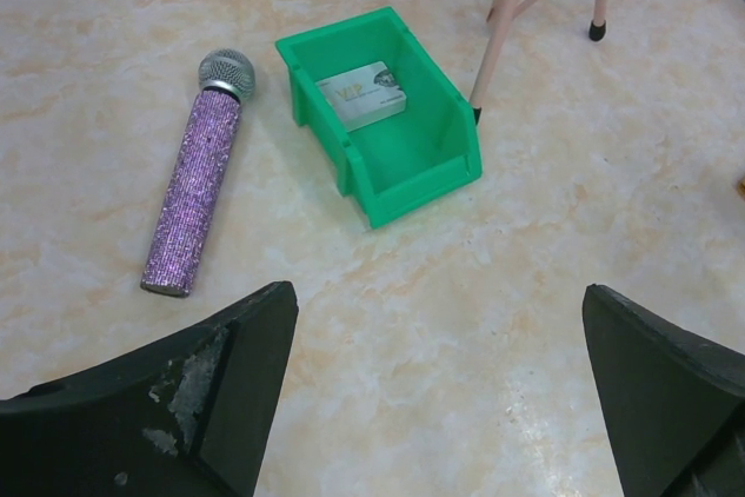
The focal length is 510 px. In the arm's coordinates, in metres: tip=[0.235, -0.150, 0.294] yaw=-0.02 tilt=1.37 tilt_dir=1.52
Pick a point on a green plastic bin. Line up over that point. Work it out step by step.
Green plastic bin: pixel (404, 160)
Where the gripper would land: (372, 428)
Error right in the image ~ 0.015 m
Error up in the image ~ 0.248 m
Image right, in the arm's axes = (cos(yaw), sin(yaw)) = (cos(-0.02), sin(-0.02)) = (1.000, -0.020)
Image up, in the arm's axes = (-sin(yaw), cos(yaw)) = (0.020, 1.000)
Move = error right * image right + error up * image up = 0.015 * (1.000, -0.020) + 0.248 * (0.020, 1.000) = (0.020, 0.248) m
Goal = tip + move = (0.235, -0.150) + (0.020, 0.248) = (0.255, 0.098) m
Length of the move = sqrt(0.020**2 + 0.248**2) = 0.249 m
Lined up already (within 0.02 m)? 0.249 >= 0.02, so no
